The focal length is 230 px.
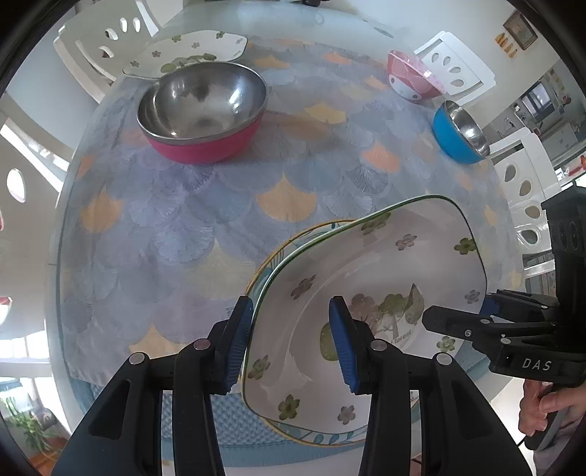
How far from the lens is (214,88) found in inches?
7.00

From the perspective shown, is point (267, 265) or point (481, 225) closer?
point (267, 265)

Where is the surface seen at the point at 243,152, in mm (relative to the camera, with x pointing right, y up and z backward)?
(-46, 90, -206)

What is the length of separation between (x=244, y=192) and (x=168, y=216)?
2.81 inches

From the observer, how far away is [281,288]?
11.6 cm

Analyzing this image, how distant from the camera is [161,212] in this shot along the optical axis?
0.570 ft

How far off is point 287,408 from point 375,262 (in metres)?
0.11

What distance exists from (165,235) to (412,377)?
19.3 cm

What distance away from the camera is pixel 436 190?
25.5 cm

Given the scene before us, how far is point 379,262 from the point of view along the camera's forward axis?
0.14 m

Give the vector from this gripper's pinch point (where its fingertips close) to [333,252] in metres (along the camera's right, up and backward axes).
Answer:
(0.025, 0.030, 0.001)

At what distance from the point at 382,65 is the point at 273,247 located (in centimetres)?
48.1

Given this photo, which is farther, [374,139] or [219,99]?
[374,139]

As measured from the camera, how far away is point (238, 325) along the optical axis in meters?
0.09

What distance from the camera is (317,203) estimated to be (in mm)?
207

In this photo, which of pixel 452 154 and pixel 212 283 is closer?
pixel 212 283

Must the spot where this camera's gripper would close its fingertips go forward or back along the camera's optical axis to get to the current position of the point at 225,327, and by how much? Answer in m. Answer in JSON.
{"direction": "back", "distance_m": 0.042}

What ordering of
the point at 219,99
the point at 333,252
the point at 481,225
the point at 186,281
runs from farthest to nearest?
1. the point at 481,225
2. the point at 219,99
3. the point at 186,281
4. the point at 333,252

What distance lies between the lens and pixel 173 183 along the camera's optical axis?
183 mm

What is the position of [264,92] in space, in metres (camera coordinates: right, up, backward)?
(-0.022, 0.131, -0.162)

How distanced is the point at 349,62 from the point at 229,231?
1.311 feet

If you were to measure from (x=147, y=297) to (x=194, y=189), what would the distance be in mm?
103

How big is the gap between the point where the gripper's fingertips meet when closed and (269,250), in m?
0.07

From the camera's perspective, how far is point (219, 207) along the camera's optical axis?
0.19 metres

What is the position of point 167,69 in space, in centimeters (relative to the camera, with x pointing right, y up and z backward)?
(-18.5, 26.4, -22.2)

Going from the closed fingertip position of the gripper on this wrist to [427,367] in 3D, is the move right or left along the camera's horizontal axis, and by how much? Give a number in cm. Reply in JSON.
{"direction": "right", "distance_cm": 5.3}

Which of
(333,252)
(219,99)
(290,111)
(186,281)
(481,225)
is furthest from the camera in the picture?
(481,225)
